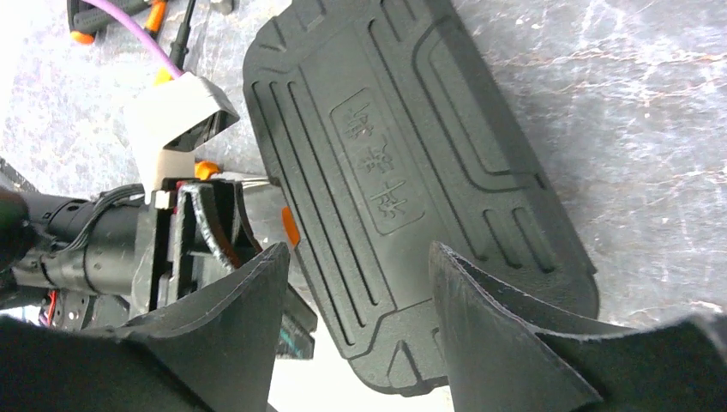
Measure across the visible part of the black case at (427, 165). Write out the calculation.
Actual span: about 13.1 cm
Edges: (298, 224), (517, 125)
Span in pixels = sqrt((517 - 298)^2 + (224 - 125)^2) = 240 px
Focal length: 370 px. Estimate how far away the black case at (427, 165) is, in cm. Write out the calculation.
Distance from the camera = focal length * actual span / span in pixels = 370 * 13.1 / 240 = 20.2 cm
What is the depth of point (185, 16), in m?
0.348
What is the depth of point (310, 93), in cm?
22.2
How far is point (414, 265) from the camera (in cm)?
19.0
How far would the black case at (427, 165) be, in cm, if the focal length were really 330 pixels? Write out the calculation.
Distance from the camera = focal length * actual span / span in pixels = 330 * 13.1 / 240 = 18.0 cm
